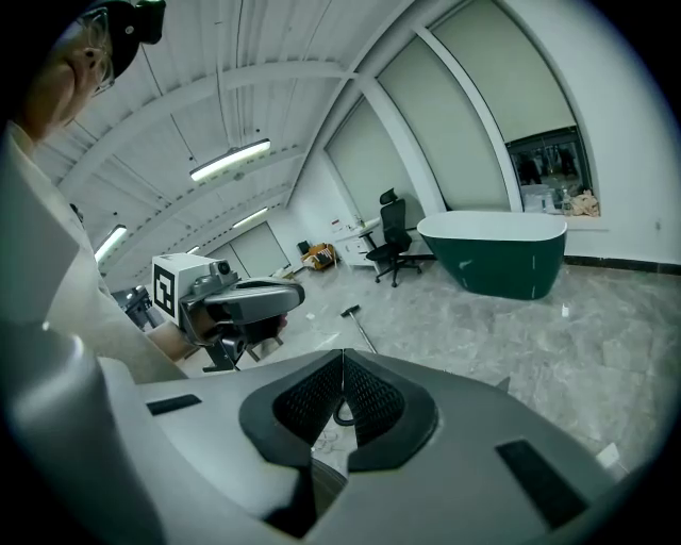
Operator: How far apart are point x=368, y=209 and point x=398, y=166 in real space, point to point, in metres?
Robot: 1.05 m.
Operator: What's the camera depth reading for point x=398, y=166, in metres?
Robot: 1.91 m.
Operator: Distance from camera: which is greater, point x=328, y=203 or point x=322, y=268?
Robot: Point x=322, y=268.
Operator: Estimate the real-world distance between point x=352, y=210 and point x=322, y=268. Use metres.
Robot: 2.13 m.
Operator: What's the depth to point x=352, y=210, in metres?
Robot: 3.15 m.
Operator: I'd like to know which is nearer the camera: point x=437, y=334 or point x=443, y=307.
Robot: Point x=437, y=334.
